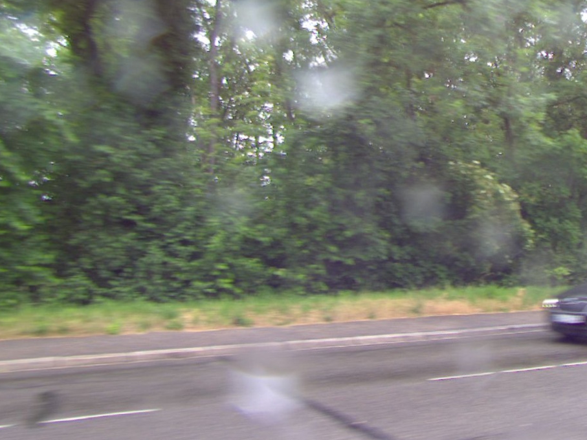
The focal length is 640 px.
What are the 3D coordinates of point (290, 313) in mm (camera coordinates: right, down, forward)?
(-24, 1572, 11188)

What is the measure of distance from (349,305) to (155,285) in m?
4.60

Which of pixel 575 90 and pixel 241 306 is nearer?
pixel 241 306

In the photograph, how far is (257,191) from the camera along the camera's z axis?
14.5 m

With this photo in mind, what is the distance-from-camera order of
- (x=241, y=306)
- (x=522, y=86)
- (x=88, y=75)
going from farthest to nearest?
(x=88, y=75) → (x=522, y=86) → (x=241, y=306)

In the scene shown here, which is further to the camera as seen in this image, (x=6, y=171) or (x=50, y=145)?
(x=50, y=145)

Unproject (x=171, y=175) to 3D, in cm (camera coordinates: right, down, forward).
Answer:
(-257, -91, 1413)

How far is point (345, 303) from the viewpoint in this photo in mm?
12503

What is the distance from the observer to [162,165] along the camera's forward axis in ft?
45.8

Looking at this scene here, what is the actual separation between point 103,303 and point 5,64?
4579 mm

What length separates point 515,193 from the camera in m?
18.1

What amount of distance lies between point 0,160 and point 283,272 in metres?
6.22

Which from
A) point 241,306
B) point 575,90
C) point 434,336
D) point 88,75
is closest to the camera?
point 241,306

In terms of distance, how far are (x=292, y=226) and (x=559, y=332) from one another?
6.77 meters

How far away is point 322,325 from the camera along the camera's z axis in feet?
33.5

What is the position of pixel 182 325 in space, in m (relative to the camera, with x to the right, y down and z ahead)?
(-1.62, 1.51, 9.74)

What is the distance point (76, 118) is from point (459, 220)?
30.9 ft

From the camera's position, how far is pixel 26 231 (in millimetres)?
13021

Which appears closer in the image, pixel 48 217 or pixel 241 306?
pixel 241 306

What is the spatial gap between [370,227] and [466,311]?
14.4ft

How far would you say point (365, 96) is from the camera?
12190 millimetres

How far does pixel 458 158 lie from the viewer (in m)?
16.7

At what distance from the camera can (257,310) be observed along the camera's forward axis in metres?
11.5
